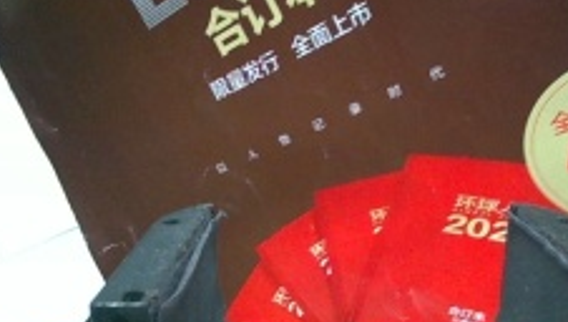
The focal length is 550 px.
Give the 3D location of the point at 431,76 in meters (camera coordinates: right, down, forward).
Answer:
(0.042, -0.024, 0.154)

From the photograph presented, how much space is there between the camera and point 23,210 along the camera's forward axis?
300mm

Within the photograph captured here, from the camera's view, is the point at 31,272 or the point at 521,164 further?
the point at 31,272

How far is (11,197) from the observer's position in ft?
1.005

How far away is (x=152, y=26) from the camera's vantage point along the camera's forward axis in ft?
0.596

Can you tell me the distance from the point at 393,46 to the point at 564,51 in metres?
0.045

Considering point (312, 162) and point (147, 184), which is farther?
point (147, 184)

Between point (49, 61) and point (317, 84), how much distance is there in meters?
0.102

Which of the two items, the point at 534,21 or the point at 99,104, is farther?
the point at 99,104

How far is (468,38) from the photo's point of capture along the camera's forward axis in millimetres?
147

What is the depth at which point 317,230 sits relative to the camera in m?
0.176

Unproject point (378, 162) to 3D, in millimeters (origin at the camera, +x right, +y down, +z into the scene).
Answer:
(29, 0, 166)

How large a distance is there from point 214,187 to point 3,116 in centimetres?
22.6

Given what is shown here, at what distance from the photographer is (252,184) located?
7.19 inches

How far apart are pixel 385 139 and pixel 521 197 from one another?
43 millimetres

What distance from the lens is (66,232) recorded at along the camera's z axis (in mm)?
292

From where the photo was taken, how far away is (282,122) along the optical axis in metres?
0.174

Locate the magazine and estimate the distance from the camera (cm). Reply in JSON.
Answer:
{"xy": [390, 129], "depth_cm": 16.2}
